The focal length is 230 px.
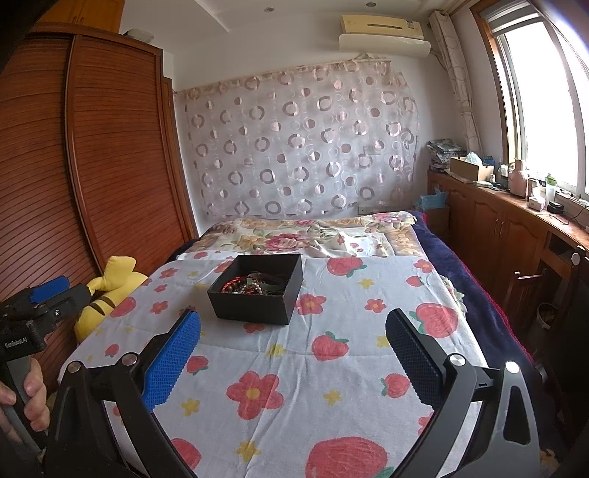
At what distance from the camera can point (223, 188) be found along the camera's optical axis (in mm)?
2241

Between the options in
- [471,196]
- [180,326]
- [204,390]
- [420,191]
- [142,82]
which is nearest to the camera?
[180,326]

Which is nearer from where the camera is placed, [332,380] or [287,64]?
[332,380]

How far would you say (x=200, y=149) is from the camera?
208.7 cm

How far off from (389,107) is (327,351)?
85.65 inches

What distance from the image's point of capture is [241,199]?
89.38 inches

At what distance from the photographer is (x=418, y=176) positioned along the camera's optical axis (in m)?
1.953

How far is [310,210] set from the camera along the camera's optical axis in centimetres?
224.7

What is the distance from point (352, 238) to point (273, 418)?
1.079m

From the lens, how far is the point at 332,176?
209.0 centimetres

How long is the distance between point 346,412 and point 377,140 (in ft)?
7.036

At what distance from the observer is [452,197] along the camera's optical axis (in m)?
1.521

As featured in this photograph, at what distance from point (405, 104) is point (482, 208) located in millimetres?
1221

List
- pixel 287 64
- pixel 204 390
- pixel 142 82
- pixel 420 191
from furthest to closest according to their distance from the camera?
pixel 420 191, pixel 287 64, pixel 142 82, pixel 204 390

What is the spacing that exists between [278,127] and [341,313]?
200.0 cm

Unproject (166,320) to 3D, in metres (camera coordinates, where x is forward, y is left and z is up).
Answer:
(0.353, 0.238, -0.149)

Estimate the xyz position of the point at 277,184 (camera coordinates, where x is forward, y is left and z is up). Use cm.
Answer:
(217.7, 16.8, 52.8)

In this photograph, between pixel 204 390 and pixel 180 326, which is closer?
pixel 180 326

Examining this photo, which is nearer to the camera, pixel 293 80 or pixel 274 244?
pixel 274 244

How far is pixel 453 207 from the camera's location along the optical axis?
4.988 ft

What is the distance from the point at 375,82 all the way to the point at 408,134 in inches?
23.22

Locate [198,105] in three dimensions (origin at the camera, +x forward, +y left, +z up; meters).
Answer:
(1.898, 0.979, 1.384)

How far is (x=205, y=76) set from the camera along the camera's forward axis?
5.818 feet
